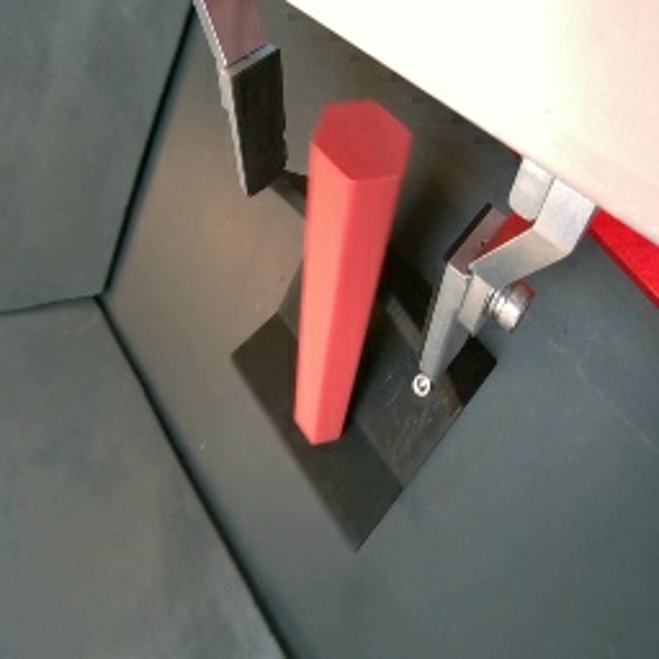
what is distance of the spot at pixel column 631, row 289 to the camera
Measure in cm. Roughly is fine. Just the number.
18
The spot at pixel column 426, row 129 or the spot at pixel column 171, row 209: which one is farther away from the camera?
spot at pixel column 171, row 209
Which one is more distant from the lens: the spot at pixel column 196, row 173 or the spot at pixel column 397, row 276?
spot at pixel column 196, row 173
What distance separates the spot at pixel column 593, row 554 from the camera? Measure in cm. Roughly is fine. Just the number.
19
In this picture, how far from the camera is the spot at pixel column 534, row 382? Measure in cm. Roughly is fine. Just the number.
20
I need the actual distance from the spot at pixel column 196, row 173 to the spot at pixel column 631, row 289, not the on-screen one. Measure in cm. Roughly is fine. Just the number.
29
